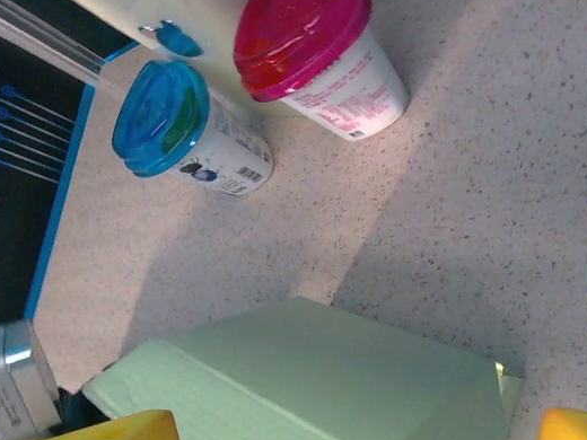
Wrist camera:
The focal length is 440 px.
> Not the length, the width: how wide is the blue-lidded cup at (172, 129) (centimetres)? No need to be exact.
8 cm
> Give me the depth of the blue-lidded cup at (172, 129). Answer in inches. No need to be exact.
13 in
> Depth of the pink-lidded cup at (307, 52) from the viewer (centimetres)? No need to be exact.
26 cm
